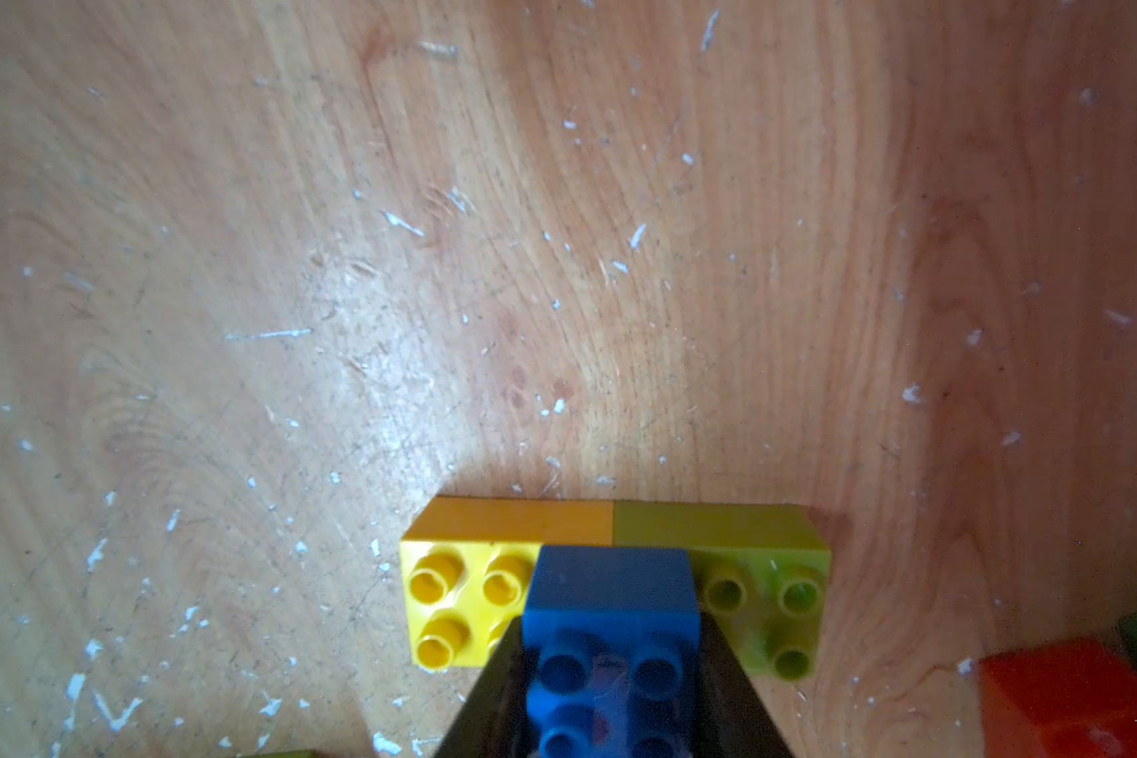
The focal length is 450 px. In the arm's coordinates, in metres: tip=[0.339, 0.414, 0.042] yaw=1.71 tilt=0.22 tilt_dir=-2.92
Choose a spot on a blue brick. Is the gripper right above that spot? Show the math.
Blue brick: at (609, 583)
Going straight down, the gripper lands at: (618, 561)
Offset right in the picture ≈ -0.001 m
Offset up in the picture ≈ 0.020 m (measured in the arm's xy plane; from this camera angle, the point appears below the landing spot)
Picture right, in the arm's axes = (cos(yaw), sin(yaw)) = (cos(1.71), sin(1.71)) = (-0.139, 0.990)
Picture up, in the arm's axes = (-sin(yaw), cos(yaw)) = (-0.990, -0.139)
Move = offset right × picture right + offset up × picture up = -0.001 × (-0.139, 0.990) + 0.020 × (-0.990, -0.139) = (-0.020, -0.004) m
New position = tip + move = (0.339, 0.414) + (-0.020, -0.004) = (0.319, 0.410) m
Length of the move = √((-0.020)² + (-0.004)²) = 0.02040 m
Lined up (within 0.02 m)? 0.02040 ≥ 0.02, so no
